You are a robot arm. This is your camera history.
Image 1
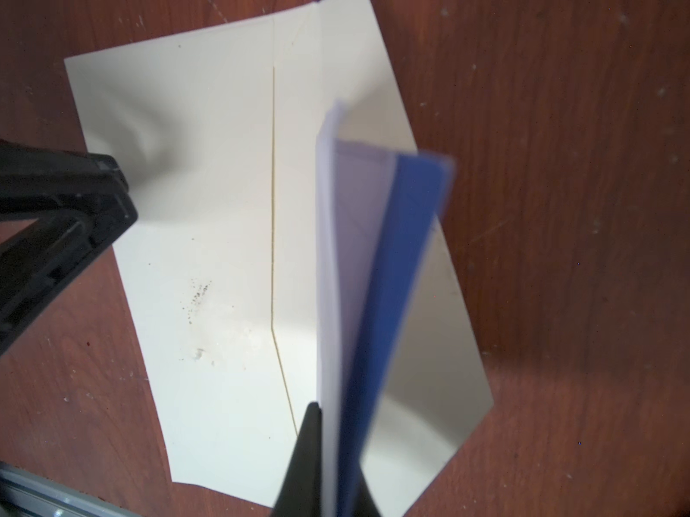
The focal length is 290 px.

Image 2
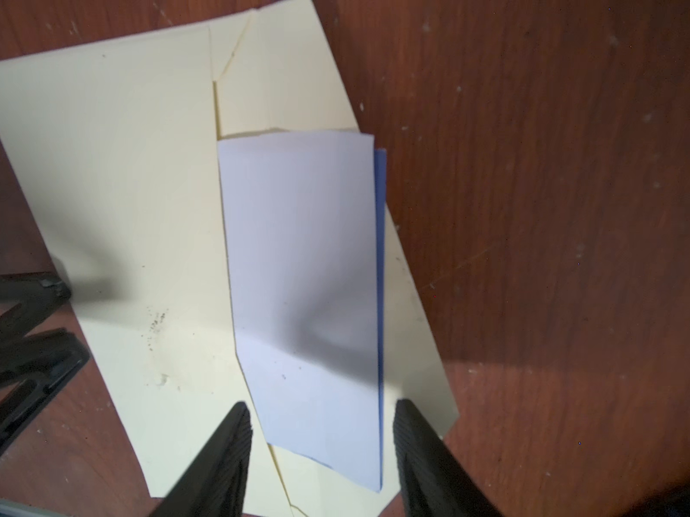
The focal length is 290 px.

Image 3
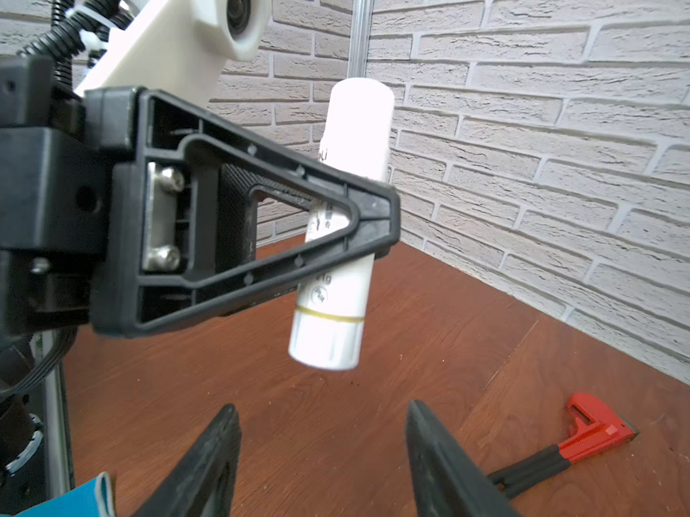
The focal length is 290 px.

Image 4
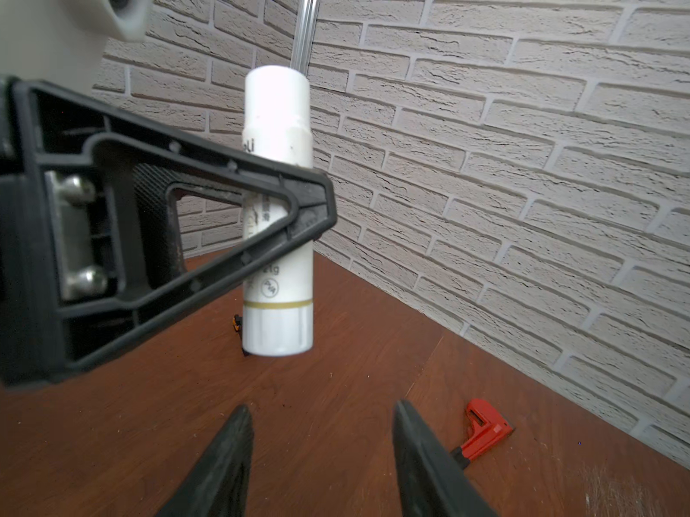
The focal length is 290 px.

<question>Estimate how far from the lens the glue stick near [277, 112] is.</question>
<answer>9.3 cm</answer>
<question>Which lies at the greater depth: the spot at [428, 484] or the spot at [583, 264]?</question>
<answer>the spot at [583, 264]</answer>
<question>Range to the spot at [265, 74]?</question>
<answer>9.3 cm</answer>
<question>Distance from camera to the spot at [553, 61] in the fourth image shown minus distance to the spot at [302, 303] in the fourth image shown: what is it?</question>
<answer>41.9 cm</answer>
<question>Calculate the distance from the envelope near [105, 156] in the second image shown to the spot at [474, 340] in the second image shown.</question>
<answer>14.6 cm</answer>
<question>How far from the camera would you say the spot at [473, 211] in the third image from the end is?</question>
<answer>9.1 cm</answer>
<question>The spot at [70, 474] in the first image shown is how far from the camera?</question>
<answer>21.0 cm</answer>
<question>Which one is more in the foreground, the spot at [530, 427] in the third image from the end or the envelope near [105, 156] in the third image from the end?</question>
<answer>the envelope near [105, 156] in the third image from the end</answer>
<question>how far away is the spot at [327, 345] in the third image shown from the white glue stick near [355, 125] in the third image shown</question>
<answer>6.7 cm</answer>
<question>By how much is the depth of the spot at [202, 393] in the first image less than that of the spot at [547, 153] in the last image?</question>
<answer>40.0 cm</answer>
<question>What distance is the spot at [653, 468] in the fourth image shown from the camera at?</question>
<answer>49.8 cm</answer>
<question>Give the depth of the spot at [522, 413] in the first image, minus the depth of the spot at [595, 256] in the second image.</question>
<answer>2.4 cm</answer>
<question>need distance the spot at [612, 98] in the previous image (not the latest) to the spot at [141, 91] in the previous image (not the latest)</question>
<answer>65.0 cm</answer>
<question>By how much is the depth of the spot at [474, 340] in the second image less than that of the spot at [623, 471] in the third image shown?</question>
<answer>25.0 cm</answer>
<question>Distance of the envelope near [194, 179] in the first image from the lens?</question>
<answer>11.5 cm</answer>
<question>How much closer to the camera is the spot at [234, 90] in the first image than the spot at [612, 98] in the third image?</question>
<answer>38.1 cm</answer>
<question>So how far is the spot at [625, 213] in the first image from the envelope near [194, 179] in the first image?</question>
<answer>14.7 cm</answer>
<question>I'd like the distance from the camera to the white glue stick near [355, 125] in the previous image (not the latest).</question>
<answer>9.5 cm</answer>
